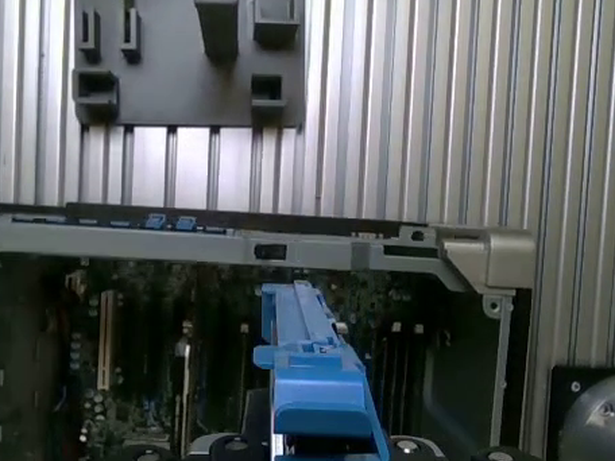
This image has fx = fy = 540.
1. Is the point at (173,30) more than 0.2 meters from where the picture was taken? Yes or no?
yes
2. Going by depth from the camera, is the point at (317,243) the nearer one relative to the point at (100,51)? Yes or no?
yes
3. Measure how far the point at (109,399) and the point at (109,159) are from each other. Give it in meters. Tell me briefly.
Straight line: 0.218 meters.
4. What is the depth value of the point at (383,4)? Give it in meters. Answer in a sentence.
The point at (383,4) sits about 0.522 meters away.
